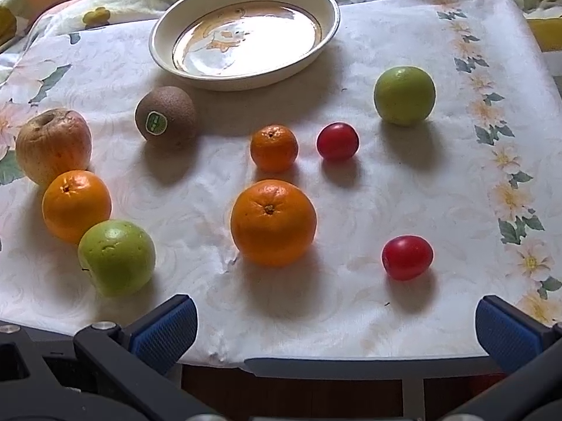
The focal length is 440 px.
Please work out how wide the red tomato at pixel (407, 254) is. Give it in metres. Number only.
0.033
What's farther from the viewpoint: the kiwi at pixel (166, 116) or the red tomato at pixel (407, 254)?
kiwi
